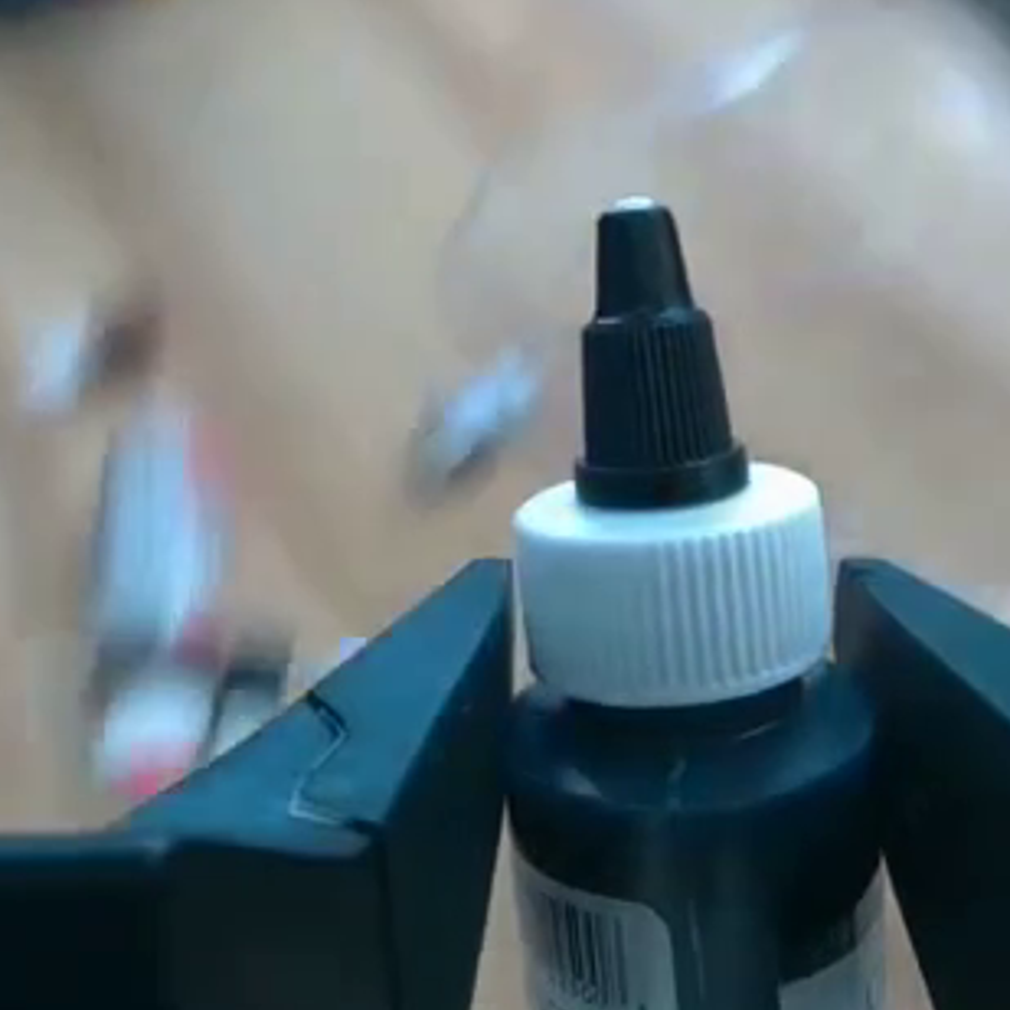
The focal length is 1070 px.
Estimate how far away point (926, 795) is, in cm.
8.4
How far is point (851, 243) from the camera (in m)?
0.39
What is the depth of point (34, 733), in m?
0.31
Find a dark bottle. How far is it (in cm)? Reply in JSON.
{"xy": [691, 717], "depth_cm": 8.8}
